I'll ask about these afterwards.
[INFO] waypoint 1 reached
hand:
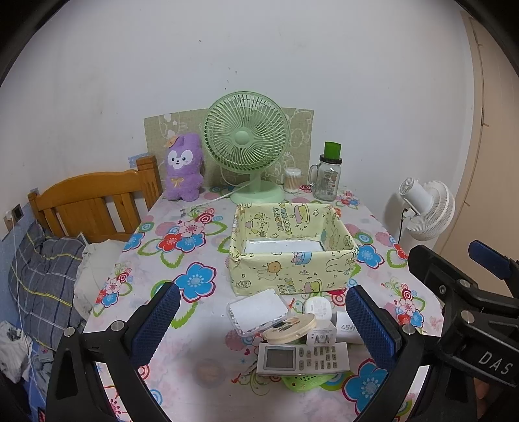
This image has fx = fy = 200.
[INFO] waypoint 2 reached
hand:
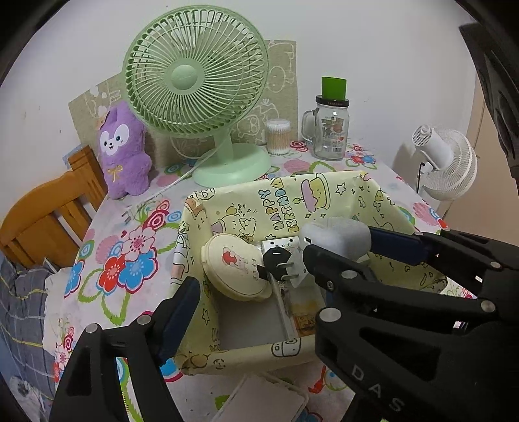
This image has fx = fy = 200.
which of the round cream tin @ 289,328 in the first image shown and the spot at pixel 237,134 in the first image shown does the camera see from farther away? spot at pixel 237,134 in the first image shown
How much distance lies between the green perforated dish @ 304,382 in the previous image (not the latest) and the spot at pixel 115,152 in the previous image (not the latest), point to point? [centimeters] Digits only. 88.1
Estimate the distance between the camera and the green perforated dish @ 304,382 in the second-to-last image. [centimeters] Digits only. 19.7
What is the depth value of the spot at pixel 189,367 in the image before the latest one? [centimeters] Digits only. 21.5
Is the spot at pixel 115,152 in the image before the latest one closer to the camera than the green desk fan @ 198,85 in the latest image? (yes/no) no
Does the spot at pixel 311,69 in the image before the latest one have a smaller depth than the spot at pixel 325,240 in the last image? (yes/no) no
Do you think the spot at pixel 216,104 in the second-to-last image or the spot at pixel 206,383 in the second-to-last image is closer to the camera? spot at pixel 206,383 in the second-to-last image
